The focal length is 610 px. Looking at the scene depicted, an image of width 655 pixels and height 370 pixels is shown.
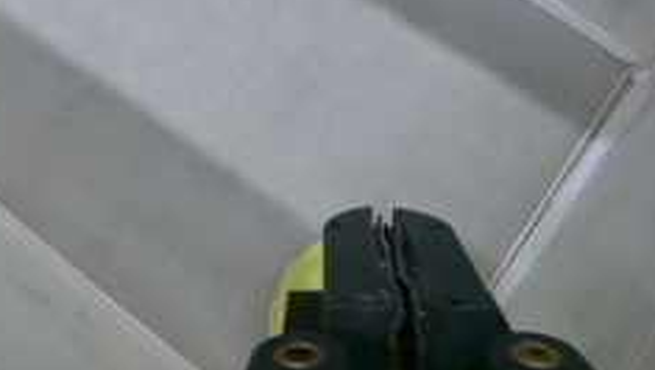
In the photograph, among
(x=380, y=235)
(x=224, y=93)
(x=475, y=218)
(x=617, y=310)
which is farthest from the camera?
(x=224, y=93)

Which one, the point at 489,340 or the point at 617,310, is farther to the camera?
the point at 617,310

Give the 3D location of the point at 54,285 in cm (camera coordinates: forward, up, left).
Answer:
(27.5, -4.6, 12.5)

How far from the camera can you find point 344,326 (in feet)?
0.27

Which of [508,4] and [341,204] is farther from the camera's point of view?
[508,4]

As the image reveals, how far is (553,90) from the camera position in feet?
1.07

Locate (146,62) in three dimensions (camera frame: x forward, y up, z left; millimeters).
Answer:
(341, 68, 101)

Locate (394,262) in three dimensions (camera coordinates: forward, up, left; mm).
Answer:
(102, -13, -11)

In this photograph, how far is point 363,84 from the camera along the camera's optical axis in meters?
0.33

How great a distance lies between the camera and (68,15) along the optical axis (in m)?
0.35

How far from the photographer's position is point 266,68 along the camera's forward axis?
33.8cm

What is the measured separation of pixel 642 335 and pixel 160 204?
0.799 ft

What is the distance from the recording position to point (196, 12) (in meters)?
0.35

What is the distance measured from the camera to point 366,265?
0.300ft

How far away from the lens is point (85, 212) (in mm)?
320

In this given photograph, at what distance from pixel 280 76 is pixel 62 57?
4.85 inches

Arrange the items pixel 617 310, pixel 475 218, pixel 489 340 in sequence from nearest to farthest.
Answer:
pixel 489 340 < pixel 617 310 < pixel 475 218

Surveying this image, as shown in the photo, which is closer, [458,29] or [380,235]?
[380,235]

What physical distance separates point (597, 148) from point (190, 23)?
0.23 m

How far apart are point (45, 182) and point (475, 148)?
0.23 meters

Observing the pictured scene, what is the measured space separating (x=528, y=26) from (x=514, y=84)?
0.04 metres

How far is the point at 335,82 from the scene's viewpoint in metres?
0.33

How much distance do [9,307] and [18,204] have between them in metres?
0.15
